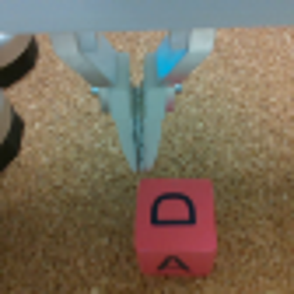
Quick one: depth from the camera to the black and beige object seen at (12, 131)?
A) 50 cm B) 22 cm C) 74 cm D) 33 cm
B
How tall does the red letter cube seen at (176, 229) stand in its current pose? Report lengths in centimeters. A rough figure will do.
3 cm
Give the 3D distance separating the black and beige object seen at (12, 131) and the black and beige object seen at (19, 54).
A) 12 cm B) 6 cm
B
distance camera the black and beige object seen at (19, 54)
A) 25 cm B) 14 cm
A
